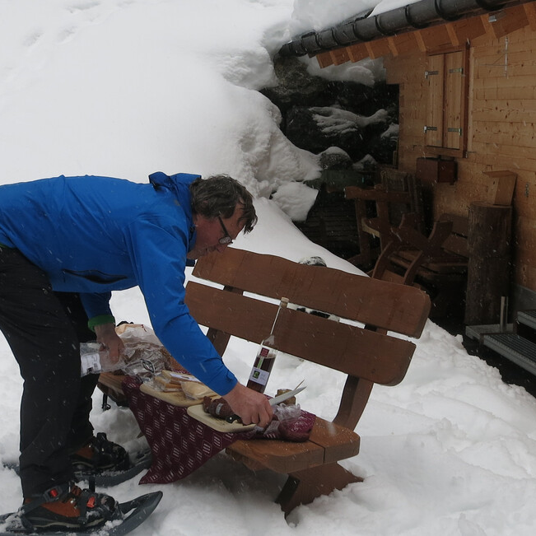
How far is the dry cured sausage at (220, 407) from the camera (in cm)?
301.8
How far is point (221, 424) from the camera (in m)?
2.939
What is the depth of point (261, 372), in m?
3.366
